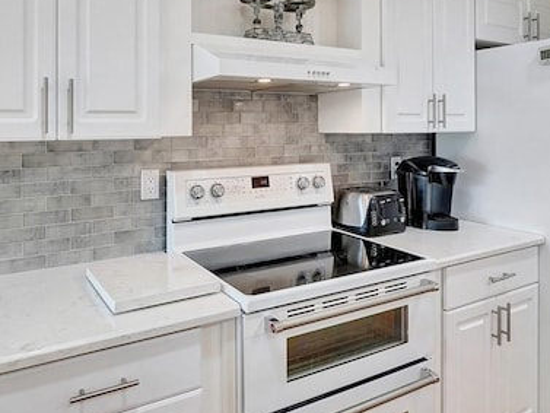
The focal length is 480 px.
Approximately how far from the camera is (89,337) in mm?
1146

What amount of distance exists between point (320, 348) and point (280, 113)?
1044 mm

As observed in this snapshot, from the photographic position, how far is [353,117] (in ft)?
6.87

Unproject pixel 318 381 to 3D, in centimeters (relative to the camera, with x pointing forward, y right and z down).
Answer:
(155, 13, 54)

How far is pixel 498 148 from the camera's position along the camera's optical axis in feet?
7.70

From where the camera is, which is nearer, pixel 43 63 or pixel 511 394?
pixel 43 63

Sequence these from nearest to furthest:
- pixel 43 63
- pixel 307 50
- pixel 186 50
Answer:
pixel 43 63, pixel 186 50, pixel 307 50

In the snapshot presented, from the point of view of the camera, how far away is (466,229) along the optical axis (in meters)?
2.32

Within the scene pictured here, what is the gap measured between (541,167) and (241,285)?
1.50 meters

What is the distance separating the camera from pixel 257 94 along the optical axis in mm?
2074

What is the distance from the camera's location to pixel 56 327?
1.20 meters

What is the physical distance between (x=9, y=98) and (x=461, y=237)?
185cm

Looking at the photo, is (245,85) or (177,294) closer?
(177,294)

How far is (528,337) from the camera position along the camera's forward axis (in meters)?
2.22

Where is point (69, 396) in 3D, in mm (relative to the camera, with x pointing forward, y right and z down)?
(1147, -491, 449)

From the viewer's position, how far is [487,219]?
2431 millimetres

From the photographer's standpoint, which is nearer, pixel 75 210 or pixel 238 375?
pixel 238 375

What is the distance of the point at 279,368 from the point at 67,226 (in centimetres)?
88

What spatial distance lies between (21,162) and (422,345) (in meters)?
1.55

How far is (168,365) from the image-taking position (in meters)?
1.27

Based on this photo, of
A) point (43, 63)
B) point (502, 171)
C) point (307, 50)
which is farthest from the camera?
point (502, 171)

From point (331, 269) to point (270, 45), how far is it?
86 centimetres

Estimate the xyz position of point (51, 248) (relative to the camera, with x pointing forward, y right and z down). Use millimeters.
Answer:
(1663, -790, 148)
